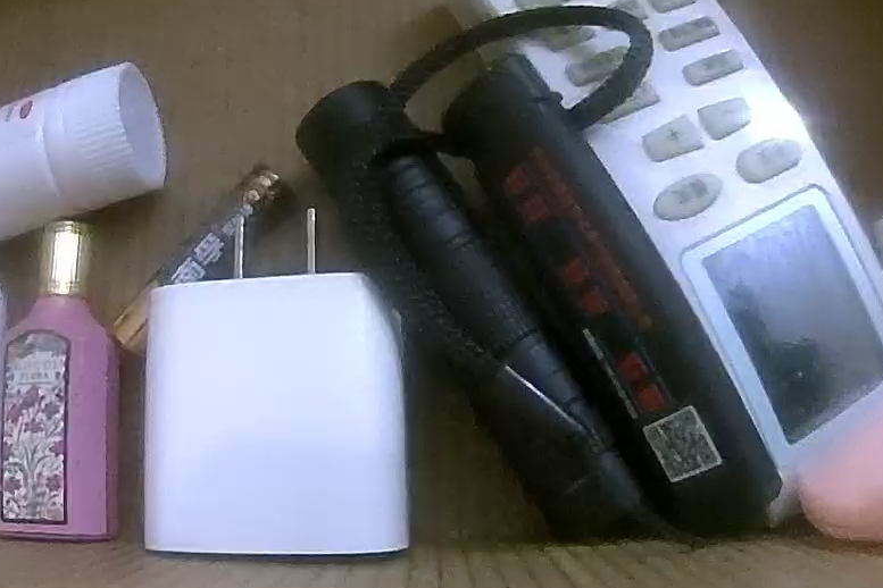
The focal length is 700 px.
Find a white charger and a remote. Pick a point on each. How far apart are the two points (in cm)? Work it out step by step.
White charger: at (276, 396), depth ≈ 10.2 cm
Remote: at (713, 156), depth ≈ 10.7 cm
Offset across the image ≈ 8.3 cm
Depth offset = 10.7 − 10.2 = 0.5 cm
Total distance = √(offset across the image² + depth offset²) = √(8.3² + 0.5²) = 8.3 cm
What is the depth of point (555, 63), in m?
0.11
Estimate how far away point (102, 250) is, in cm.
13.2
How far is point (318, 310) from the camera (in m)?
0.10
